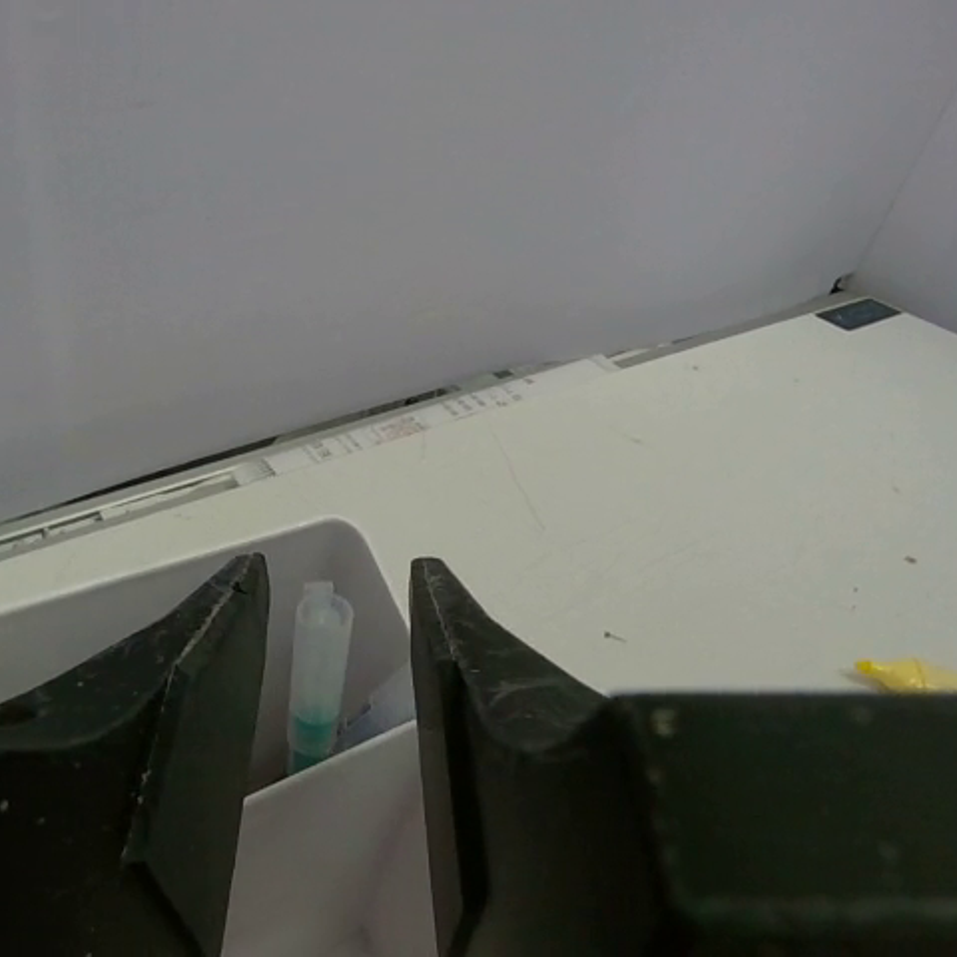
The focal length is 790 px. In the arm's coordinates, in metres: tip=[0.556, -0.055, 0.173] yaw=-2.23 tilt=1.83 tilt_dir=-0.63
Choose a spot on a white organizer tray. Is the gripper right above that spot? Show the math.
White organizer tray: at (331, 848)
Spot straight below the gripper: (330, 622)
Error right in the picture ~ 0.006 m
Error up in the picture ~ -0.016 m
Picture right, in the arm's axes = (cos(yaw), sin(yaw)) = (cos(-2.23), sin(-2.23)) = (-0.612, -0.790)
Picture up, in the arm's axes = (-sin(yaw), cos(yaw)) = (0.790, -0.612)
Move = error right * picture right + error up * picture up = 0.006 * (-0.612, -0.790) + (-0.016) * (0.790, -0.612) = (-0.016, 0.005) m
Target = tip + move = (0.556, -0.055) + (-0.016, 0.005) = (0.540, -0.050) m
Length of the move = sqrt((-0.016)**2 + 0.005**2) = 0.017 m
Lined up (within 0.02 m)? 0.017 < 0.02, so yes
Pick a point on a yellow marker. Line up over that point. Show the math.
Yellow marker: at (908, 672)
Spot straight below the gripper: (330, 622)
Error right in the picture ~ 0.266 m
Error up in the picture ~ 0.125 m (as if seen from straight overhead; perspective puts the point's pixel below the landing spot)
Picture right, in the arm's axes = (cos(yaw), sin(yaw)) = (cos(-2.23), sin(-2.23)) = (-0.612, -0.790)
Picture up, in the arm's axes = (-sin(yaw), cos(yaw)) = (0.790, -0.612)
Move = error right * picture right + error up * picture up = 0.266 * (-0.612, -0.790) + 0.125 * (0.790, -0.612) = (-0.064, -0.287) m
Target = tip + move = (0.556, -0.055) + (-0.064, -0.287) = (0.492, -0.342) m
Length of the move = sqrt((-0.064)**2 + (-0.287)**2) = 0.294 m
Lined up before moving (within 0.02 m)? 0.294 >= 0.02, so no
